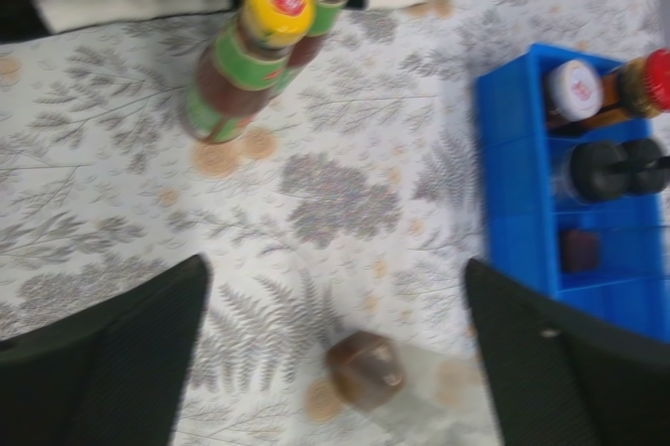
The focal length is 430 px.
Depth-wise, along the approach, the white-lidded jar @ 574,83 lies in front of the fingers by 29 centimetres.
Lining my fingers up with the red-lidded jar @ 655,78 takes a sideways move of 31 centimetres to the right.
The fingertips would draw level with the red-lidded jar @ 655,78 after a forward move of 29 centimetres.
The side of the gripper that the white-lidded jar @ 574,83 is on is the right.
